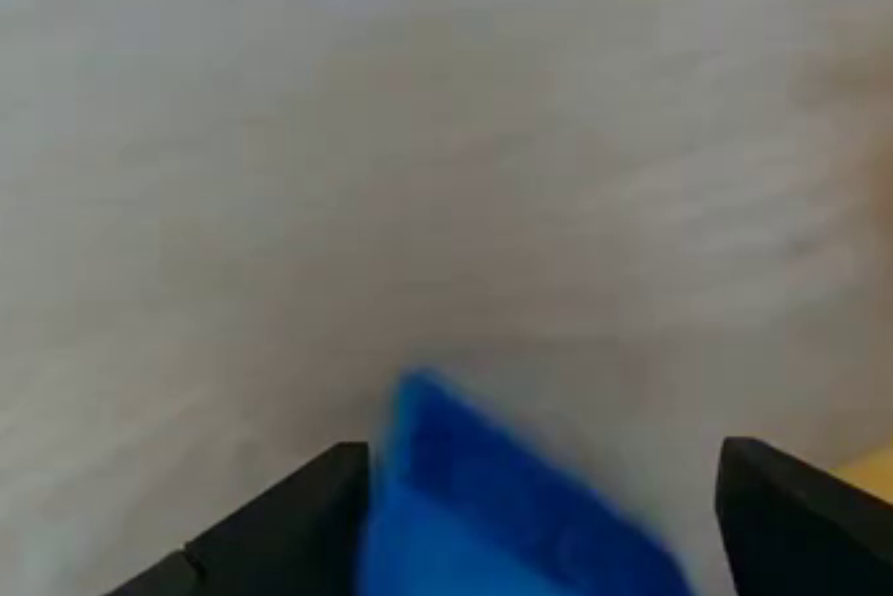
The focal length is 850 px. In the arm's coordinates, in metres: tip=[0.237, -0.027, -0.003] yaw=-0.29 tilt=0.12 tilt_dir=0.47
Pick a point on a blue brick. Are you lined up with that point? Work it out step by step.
Blue brick: at (528, 586)
Going straight down, the gripper lands at: (536, 467)
Gap right in the picture ≈ -0.004 m
Gap up in the picture ≈ -0.005 m
Picture right, in the arm's axes = (cos(yaw), sin(yaw)) = (cos(-0.29), sin(-0.29)) = (0.958, -0.286)
Picture up, in the arm's axes = (-sin(yaw), cos(yaw)) = (0.286, 0.958)
Move = gap right × picture right + gap up × picture up = -0.004 × (0.958, -0.286) + (-0.005) × (0.286, 0.958) = (-0.005, -0.004) m
Goal = tip + move = (0.237, -0.027) + (-0.005, -0.004) = (0.232, -0.031) m
Length of the move = √((-0.005)² + (-0.004)²) = 0.006 m
Lined up (within 0.02 m)? 0.006 < 0.02, so yes
